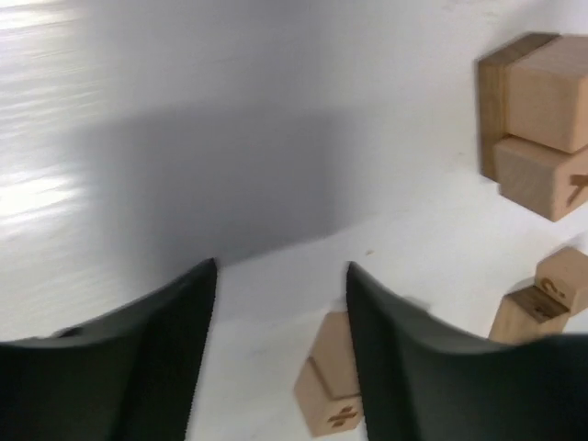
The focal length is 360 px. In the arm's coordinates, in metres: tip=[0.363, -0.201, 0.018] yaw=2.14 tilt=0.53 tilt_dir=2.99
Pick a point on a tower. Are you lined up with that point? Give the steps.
Tower: pixel (537, 124)
Where the gripper would land: (270, 251)
Gap right in the image: about 0.096 m
Gap up in the image: about 0.056 m
Image right, in the arm's axes = (cos(yaw), sin(yaw)) = (cos(2.14), sin(2.14)) = (-0.539, 0.842)
Image up, in the arm's axes = (-sin(yaw), cos(yaw)) = (-0.842, -0.539)
Move = gap right * image right + gap up * image up = 0.096 * (-0.539, 0.842) + 0.056 * (-0.842, -0.539) = (-0.099, 0.051) m
Target = tip + move = (0.363, -0.201) + (-0.099, 0.051) = (0.264, -0.150) m
Length of the move = sqrt((-0.099)^2 + 0.051^2) = 0.111 m
Lined up (within 0.02 m)? 0.111 >= 0.02, so no
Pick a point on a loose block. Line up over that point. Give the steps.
Loose block: pixel (333, 388)
Where the gripper would land: (270, 251)
Gap right in the image: about 0.026 m
Gap up in the image: about -0.076 m
Image right, in the arm's axes = (cos(yaw), sin(yaw)) = (cos(2.14), sin(2.14)) = (-0.539, 0.842)
Image up, in the arm's axes = (-sin(yaw), cos(yaw)) = (-0.842, -0.539)
Move = gap right * image right + gap up * image up = 0.026 * (-0.539, 0.842) + (-0.076) * (-0.842, -0.539) = (0.050, 0.063) m
Target = tip + move = (0.363, -0.201) + (0.050, 0.063) = (0.413, -0.138) m
Length of the move = sqrt(0.050^2 + 0.063^2) = 0.080 m
Lined up already (within 0.02 m)? 0.080 >= 0.02, so no
